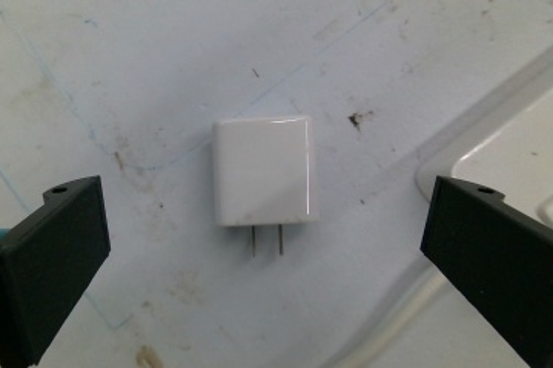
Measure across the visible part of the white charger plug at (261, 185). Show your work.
True size ~ 4.5 cm
Opposite edges: (214, 188), (313, 183)
Apparent size = sqrt((313 - 214)**2 + (188 - 183)**2) = 99 px
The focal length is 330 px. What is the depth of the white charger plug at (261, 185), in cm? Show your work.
Depth = focal length * true size / apparent size = 330 * 4.5 / 99 = 15.0 cm
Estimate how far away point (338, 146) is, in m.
0.18
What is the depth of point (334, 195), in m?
0.17
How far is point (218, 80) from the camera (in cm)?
17.9
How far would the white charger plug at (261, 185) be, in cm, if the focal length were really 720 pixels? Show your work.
Depth = focal length * true size / apparent size = 720 * 4.5 / 99 = 32.7 cm
